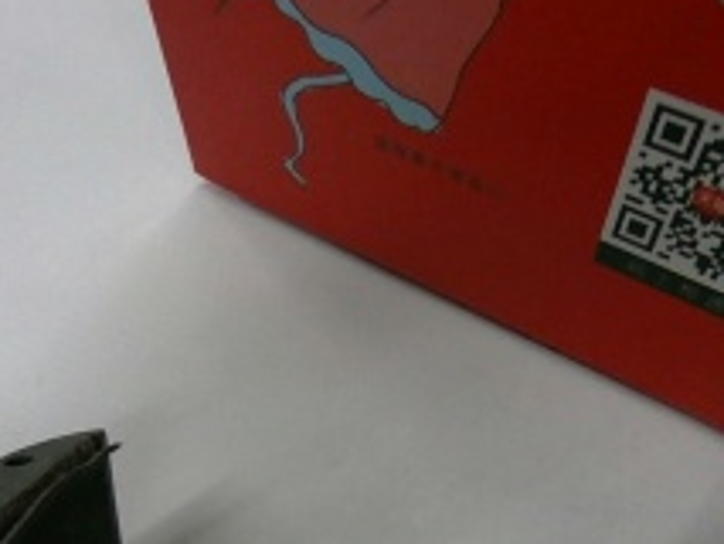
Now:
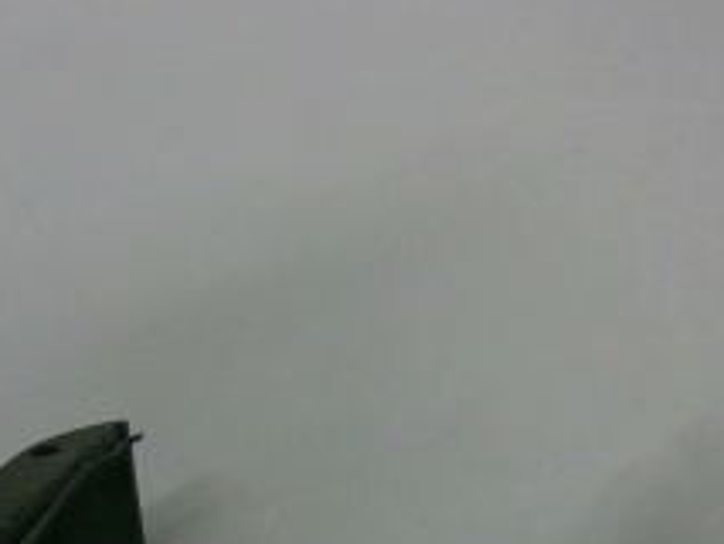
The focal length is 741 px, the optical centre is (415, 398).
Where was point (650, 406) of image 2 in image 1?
[555, 405]
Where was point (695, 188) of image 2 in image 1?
hidden
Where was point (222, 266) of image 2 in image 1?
[100, 302]
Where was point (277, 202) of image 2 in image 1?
[158, 226]
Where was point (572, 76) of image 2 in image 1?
hidden
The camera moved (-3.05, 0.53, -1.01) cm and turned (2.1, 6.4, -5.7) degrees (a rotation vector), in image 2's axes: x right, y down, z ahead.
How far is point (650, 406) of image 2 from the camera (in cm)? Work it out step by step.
Same point in image 1: (555, 405)
Lens distortion: small
With the camera's turn undone = (555, 405) rotated by (-2.1, -6.4, 5.7) degrees = (468, 441)
Disparity in x = 468 − 650 = -182 px
Pixels from centre = 468 − 415 = 53 px
Depth = (focal length × move right − pixels from centre × move ahead) / disparity = (741 × (-3.05) − 53 × (-1.01)) / (-182) = (-2260.05 − (-53.53)) / (-182) = -2206.52 / (-182) = 12.1 cm
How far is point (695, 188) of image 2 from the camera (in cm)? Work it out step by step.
Same point in image 1: hidden, so can't triangulate
Estimated depth ≈ 14.8 cm
